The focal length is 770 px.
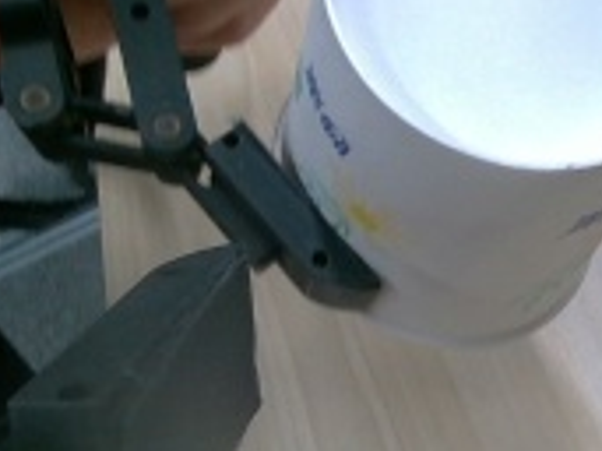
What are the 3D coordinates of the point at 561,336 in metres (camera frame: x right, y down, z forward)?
(0.078, 0.034, 0.221)

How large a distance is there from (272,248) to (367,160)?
0.041 metres

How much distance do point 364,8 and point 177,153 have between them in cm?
5.7

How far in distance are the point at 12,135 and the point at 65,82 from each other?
59.19 inches

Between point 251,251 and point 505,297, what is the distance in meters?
0.047

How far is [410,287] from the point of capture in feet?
0.431

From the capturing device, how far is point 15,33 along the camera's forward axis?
0.479 feet

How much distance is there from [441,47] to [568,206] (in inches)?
1.03

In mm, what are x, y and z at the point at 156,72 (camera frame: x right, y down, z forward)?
(-25, -27, 146)

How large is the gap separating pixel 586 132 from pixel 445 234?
0.027m

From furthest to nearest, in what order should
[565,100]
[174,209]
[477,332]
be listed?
[174,209] > [477,332] > [565,100]

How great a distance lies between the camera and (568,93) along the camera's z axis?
0.297ft

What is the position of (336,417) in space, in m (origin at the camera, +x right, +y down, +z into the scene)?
(0.011, 0.059, 0.237)

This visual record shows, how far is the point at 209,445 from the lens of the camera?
0.275 ft

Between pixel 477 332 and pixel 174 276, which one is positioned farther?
pixel 477 332

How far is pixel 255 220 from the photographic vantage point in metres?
0.141

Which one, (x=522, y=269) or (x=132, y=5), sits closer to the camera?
(x=522, y=269)

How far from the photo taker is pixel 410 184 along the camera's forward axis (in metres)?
0.101

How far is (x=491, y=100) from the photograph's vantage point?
0.091 metres

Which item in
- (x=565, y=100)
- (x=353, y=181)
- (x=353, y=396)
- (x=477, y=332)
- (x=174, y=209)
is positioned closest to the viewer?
(x=565, y=100)

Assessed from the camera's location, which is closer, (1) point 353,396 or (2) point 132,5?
(2) point 132,5

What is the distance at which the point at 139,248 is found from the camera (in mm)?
323

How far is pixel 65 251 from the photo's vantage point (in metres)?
1.318
